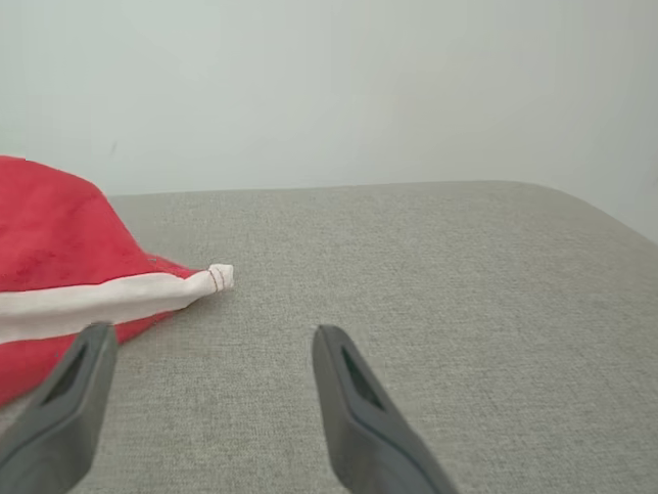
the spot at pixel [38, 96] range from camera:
55 centimetres
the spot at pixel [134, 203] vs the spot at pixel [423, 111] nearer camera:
the spot at pixel [134, 203]
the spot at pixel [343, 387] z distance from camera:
9 centimetres
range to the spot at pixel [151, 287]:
23 centimetres
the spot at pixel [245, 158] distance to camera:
63 centimetres
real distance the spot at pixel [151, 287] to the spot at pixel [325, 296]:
10 centimetres
